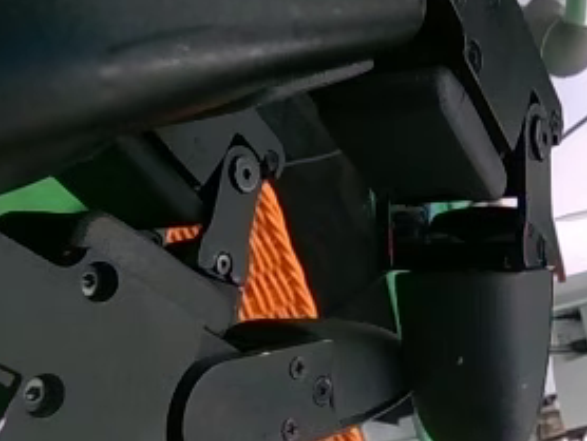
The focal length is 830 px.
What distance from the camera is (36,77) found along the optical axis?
7.5cm

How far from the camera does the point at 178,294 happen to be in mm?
122

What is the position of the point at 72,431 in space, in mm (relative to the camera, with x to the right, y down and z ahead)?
(-26, 26, 104)

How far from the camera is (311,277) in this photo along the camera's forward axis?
39.69 inches

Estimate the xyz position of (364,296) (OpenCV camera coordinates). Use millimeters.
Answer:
(88, 93, 1010)

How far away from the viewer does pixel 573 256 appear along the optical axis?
2.096 metres

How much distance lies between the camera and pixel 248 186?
6.02 inches

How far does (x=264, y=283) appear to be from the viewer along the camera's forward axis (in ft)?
1.657

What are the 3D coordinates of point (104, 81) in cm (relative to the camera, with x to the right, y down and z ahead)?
(-1.7, -1.2, 7.9)

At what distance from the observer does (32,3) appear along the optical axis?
7.3cm

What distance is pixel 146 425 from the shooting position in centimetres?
11.3

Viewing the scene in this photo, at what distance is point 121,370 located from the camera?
111 mm
